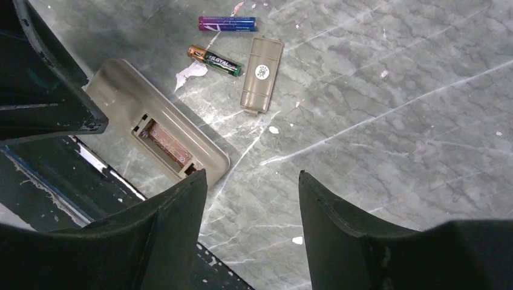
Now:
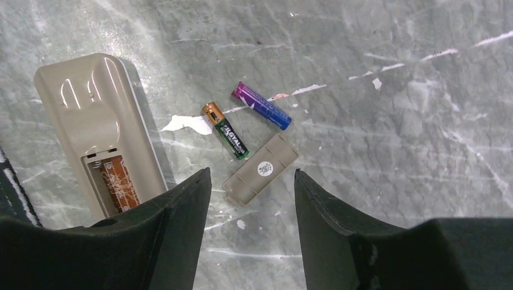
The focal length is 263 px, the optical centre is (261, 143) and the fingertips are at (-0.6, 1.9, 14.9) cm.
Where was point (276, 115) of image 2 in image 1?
[239, 21]
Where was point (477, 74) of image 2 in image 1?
out of view
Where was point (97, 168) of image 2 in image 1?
[147, 138]
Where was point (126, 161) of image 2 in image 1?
[161, 124]
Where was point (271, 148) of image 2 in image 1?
[256, 52]
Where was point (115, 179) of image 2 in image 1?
[163, 140]
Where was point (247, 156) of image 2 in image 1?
[243, 70]
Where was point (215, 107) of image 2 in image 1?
[195, 47]
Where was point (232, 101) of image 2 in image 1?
[207, 36]
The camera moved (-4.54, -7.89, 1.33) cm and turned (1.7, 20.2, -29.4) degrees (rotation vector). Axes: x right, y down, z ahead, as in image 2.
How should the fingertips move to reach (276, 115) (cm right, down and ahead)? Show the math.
Match in image 1: (239, 21)
Lens distortion: small
With the camera's turn undone = (239, 21) rotated by (-1.7, -20.2, 29.4) degrees = (211, 6)
Disparity in y = 6 - 115 = -109 px
Pixels from centre = 6 - 143 = -137 px
Depth = (focal length * move down - pixels from centre * move ahead) / disparity = (263 * (-7.89) - (-137) * 1.33) / (-109) = (-2075.07 - (-182.21)) / (-109) = -1892.86 / (-109) = 17.4 cm
Right of the camera = (x - centre x) * depth / focal length = (276 - 261) * 17.4 / 263 = 1.0 cm
Down from the camera = (y - centre y) * depth / focal length = (115 - 143) * 17.4 / 263 = -1.9 cm
Offset = (right, down, depth) - fingertips = (1.0, -1.9, 17.4) - (-0.6, 1.9, 14.9) = (1.6, -3.8, 2.5) cm
Between the fingers? no
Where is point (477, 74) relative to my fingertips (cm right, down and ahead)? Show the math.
Match in image 1: out of view, so can't triangulate
Depth ≈ 19.1 cm
Right of the camera ≈ 15.9 cm
Down from the camera ≈ -5.1 cm
Offset = (right, down, depth) - fingertips = (15.9, -5.1, 19.1) - (-0.6, 1.9, 14.9) = (16.5, -7.0, 4.2) cm
Between the fingers? no
